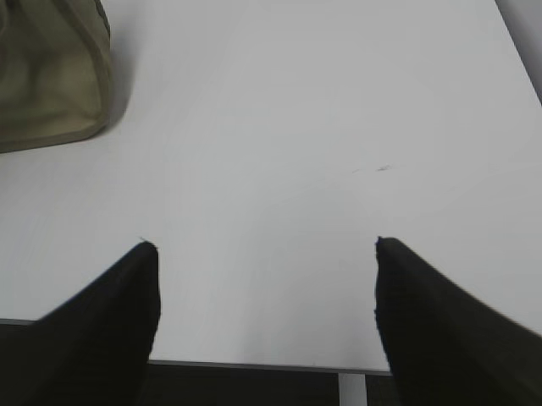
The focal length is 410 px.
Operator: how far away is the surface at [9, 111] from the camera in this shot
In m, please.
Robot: I'd estimate 0.433m.
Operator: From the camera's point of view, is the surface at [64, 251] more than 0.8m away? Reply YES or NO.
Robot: NO.
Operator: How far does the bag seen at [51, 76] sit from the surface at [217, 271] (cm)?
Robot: Around 26.2cm.
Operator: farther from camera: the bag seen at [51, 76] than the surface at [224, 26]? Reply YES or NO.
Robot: NO.
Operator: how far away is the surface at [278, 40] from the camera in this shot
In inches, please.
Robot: 21.8in or so.
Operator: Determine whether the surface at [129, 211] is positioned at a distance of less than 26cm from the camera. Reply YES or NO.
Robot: NO.
